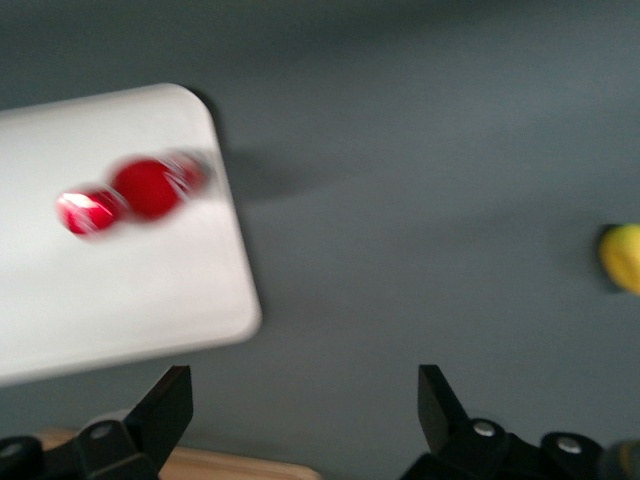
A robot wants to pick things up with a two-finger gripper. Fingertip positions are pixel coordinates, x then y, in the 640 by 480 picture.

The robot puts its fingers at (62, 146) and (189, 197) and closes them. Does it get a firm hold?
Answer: No

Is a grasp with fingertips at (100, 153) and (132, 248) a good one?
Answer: Yes

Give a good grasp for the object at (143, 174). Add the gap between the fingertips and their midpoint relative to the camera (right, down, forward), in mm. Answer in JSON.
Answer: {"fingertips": [[53, 179], [180, 222]], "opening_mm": 85, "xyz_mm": [-138, -26, 258]}

